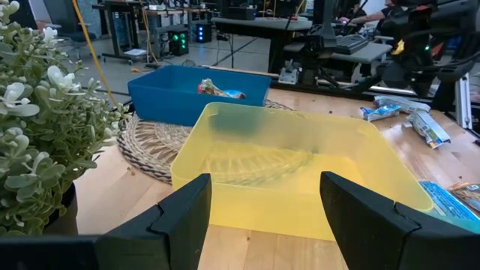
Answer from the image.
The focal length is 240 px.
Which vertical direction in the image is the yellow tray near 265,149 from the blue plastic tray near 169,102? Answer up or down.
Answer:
down
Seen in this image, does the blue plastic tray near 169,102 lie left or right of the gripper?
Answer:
left
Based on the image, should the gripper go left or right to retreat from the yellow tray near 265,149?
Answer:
left
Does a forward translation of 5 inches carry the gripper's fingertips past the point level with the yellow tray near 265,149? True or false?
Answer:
False.
